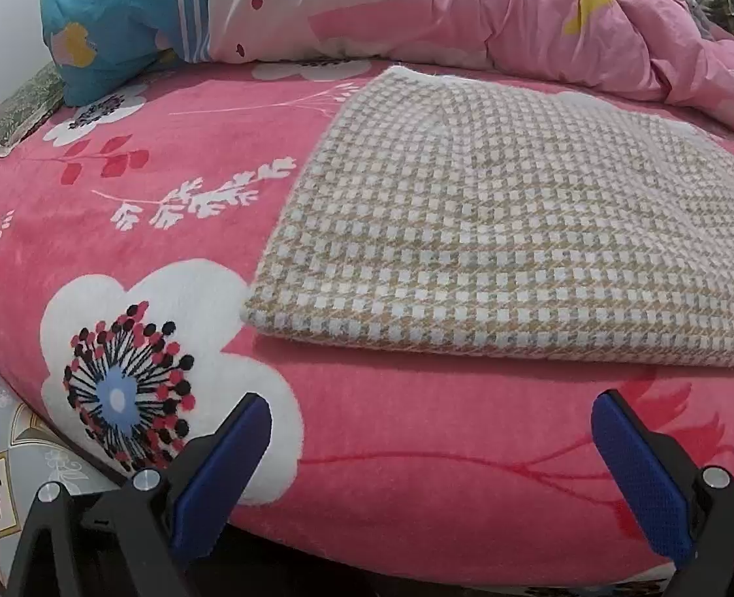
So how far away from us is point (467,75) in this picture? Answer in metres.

0.501 metres

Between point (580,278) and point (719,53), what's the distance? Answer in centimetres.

70.0 centimetres

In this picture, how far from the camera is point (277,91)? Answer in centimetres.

49.9 centimetres

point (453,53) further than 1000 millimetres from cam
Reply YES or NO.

NO

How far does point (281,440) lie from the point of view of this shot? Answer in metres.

0.214 metres

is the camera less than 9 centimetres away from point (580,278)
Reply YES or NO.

NO

